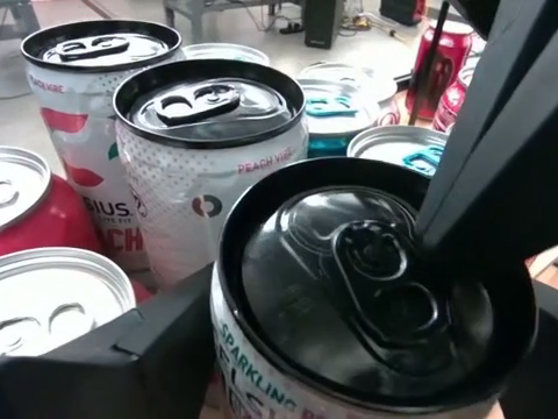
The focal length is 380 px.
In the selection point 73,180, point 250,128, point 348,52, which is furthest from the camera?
point 348,52

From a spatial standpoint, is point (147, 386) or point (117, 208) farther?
point (117, 208)

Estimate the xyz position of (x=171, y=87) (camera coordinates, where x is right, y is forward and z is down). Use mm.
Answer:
(-35, 124, -39)

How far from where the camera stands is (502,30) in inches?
2.83

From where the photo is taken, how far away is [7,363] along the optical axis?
3.8 cm

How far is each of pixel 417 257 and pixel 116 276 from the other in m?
0.077

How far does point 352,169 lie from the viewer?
0.300 ft

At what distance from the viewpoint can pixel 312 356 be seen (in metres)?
0.064

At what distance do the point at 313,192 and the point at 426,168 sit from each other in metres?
0.061

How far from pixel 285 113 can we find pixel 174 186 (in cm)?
3.9

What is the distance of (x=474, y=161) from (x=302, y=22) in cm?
373.6

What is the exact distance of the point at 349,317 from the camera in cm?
6.7

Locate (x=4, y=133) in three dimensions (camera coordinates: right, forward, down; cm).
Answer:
(-144.3, 205.5, -40.1)

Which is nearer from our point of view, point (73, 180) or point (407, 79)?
point (73, 180)

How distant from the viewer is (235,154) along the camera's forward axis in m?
0.101

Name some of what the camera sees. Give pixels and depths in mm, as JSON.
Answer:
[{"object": "black-lidded white can", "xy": [374, 305], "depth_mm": 68}]

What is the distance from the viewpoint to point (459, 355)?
0.212 ft

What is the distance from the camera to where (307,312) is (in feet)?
0.225
